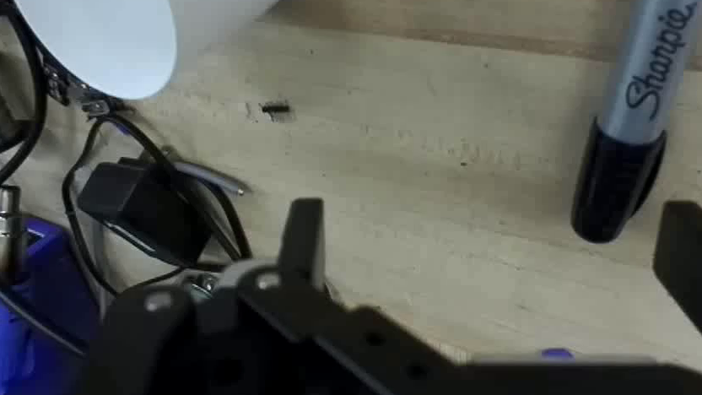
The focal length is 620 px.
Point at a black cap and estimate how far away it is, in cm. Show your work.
Location: (618, 170)
Edges: (579, 173), (648, 192)
Span in the image = √((648 − 579)² + (192 − 173)²) = 72 px
Real span ≈ 2.6 cm
Depth = focal length × real span ÷ span in the image = 620 × 2.6 ÷ 72 = 22.4 cm
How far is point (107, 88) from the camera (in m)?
0.214
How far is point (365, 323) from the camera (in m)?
0.095
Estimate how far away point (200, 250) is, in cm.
38.2
